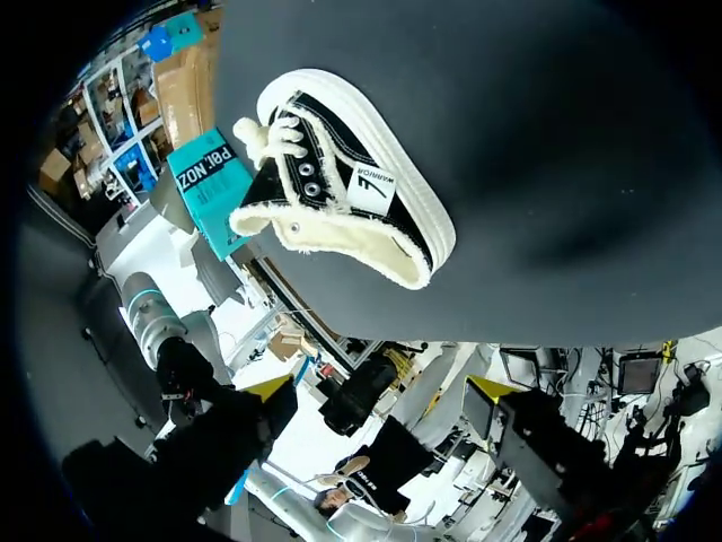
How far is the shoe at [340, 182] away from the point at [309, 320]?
It comes to 1.340 meters.
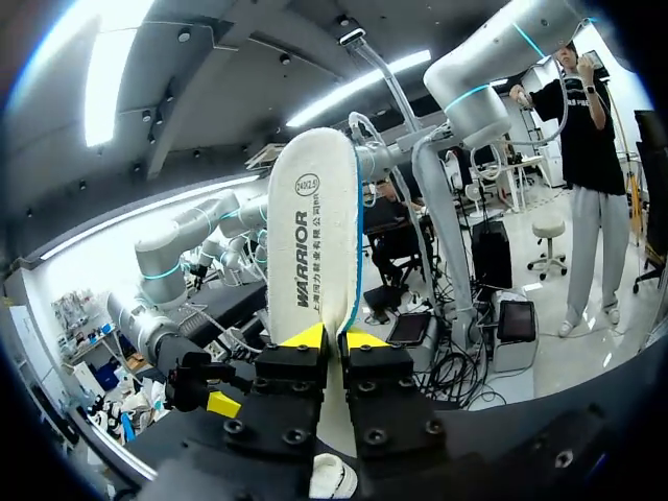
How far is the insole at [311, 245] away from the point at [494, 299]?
It comes to 1.272 meters.
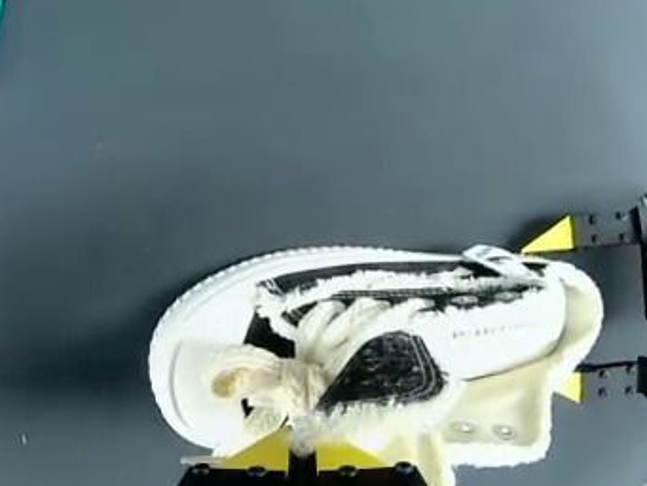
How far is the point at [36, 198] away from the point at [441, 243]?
It comes to 0.243 meters.
